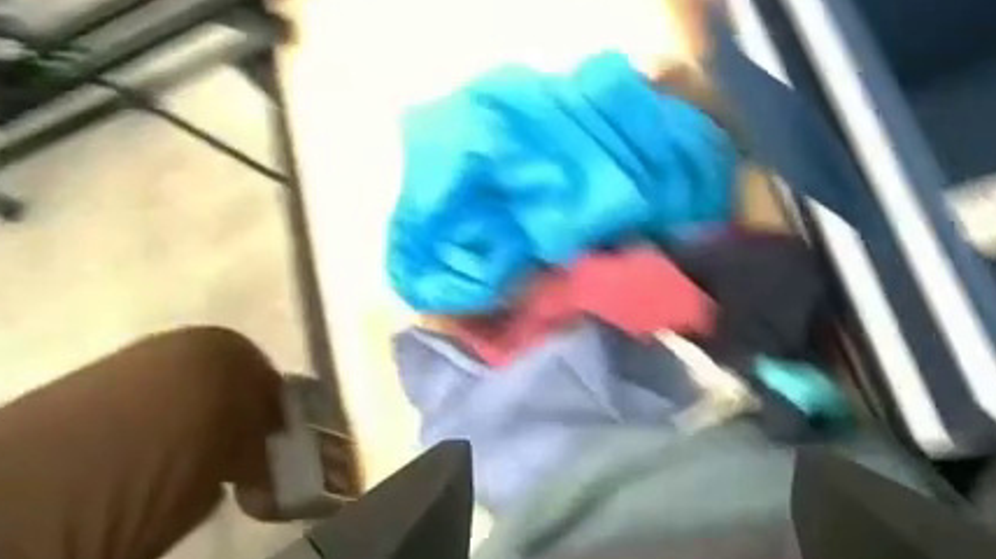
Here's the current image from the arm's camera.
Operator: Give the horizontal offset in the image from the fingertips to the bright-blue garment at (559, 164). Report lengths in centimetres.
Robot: left: 1.5 cm
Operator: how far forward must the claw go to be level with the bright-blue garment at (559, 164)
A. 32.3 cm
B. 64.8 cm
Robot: A
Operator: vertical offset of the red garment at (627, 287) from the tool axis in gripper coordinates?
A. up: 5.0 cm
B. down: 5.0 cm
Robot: B
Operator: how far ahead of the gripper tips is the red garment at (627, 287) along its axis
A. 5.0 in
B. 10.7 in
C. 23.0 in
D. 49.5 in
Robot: B
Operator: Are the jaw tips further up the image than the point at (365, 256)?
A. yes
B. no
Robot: B
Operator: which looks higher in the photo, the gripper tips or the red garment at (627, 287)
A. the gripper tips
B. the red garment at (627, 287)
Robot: B
